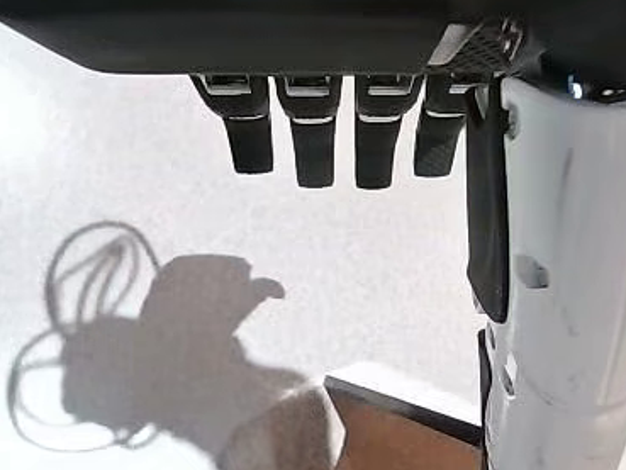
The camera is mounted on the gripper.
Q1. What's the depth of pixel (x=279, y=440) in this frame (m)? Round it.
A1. 0.49

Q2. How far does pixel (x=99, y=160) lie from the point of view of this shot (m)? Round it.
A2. 0.51

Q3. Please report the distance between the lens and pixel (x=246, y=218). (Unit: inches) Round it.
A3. 21

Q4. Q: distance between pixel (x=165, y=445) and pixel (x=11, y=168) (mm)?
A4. 267

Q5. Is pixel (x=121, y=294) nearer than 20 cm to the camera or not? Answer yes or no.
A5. No.

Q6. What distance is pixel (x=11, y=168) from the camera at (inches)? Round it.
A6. 19

